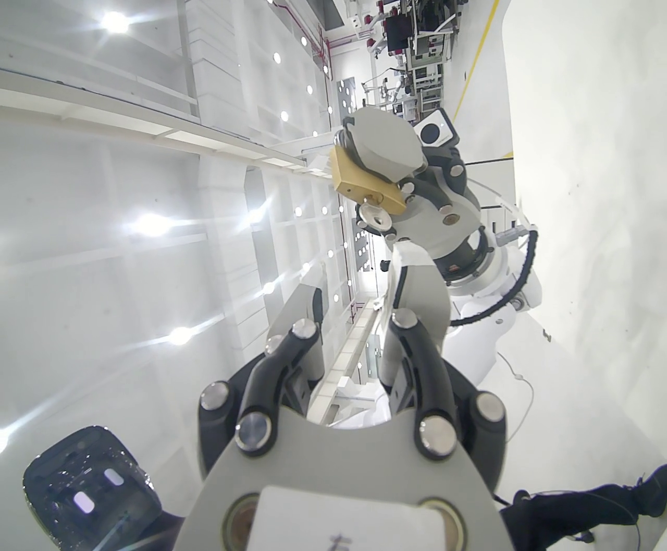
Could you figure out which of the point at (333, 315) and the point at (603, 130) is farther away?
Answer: The point at (333, 315) is further.
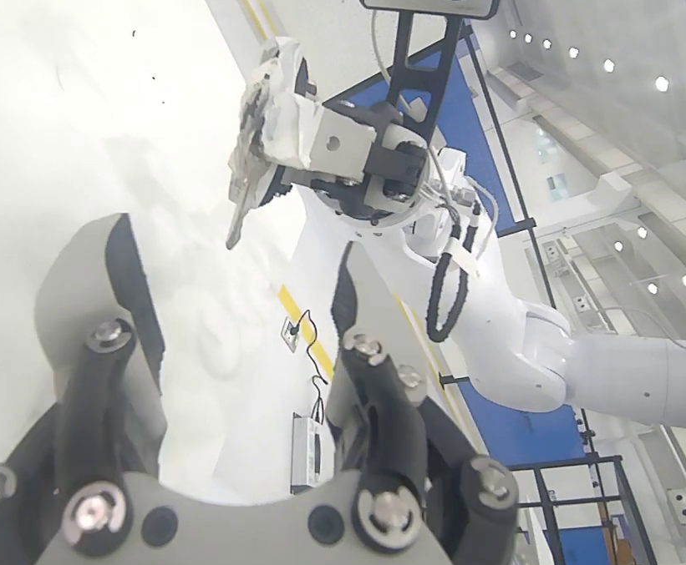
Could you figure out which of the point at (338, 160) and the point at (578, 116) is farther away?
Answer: The point at (578, 116) is further.
